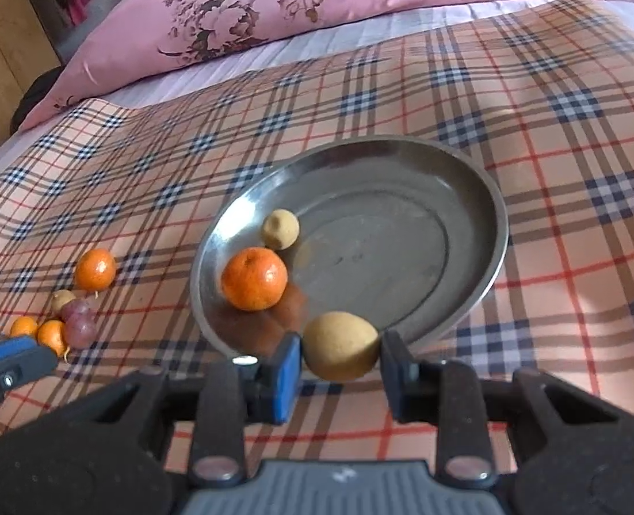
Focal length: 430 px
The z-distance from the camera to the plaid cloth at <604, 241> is 0.218 m.
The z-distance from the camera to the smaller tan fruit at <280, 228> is 0.302 m.
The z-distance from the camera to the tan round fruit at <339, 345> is 0.132 m.
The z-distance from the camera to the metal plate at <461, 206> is 0.278 m.
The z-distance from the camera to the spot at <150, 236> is 0.394 m.
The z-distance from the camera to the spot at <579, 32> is 0.374 m.
